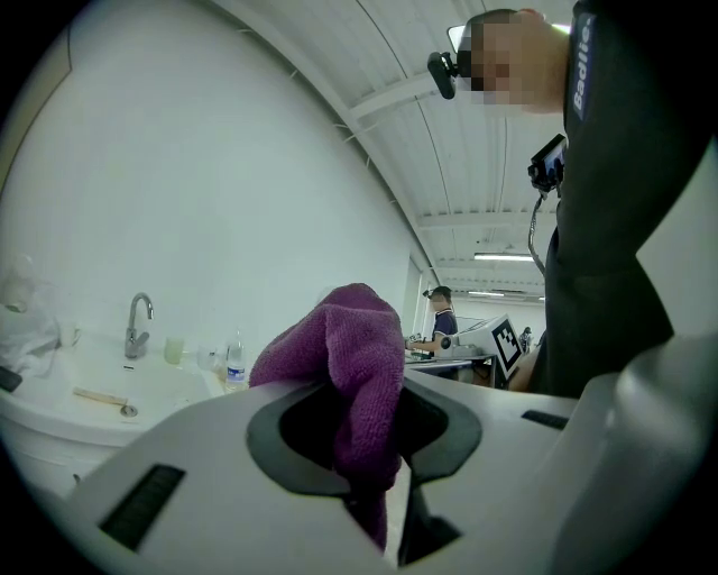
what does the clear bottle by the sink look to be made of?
Clear plastic
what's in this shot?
A wrist or gripper camera view of a purple cloth held in the jaws, with a sink along a white wall on the left and people wearing head-mounted gear on the right.
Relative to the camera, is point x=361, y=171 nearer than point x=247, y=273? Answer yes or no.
No
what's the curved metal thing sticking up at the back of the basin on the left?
It's a faucet.
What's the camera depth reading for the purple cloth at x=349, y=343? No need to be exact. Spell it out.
Eight centimetres
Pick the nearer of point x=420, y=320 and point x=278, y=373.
Point x=278, y=373
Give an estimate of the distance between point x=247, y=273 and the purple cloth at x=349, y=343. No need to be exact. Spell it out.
Ninety-one centimetres
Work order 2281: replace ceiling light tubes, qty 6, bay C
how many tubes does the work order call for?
6 tubes
